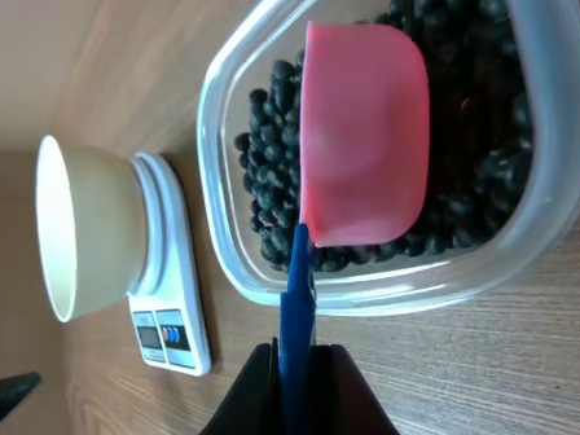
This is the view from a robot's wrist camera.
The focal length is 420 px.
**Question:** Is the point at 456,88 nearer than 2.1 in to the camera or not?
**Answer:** no

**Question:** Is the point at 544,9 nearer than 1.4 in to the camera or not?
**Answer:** no

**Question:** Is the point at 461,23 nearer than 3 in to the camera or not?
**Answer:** no

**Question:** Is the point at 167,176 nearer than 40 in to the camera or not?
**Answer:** yes

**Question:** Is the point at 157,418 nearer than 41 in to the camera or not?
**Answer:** yes

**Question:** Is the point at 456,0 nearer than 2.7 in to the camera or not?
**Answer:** no

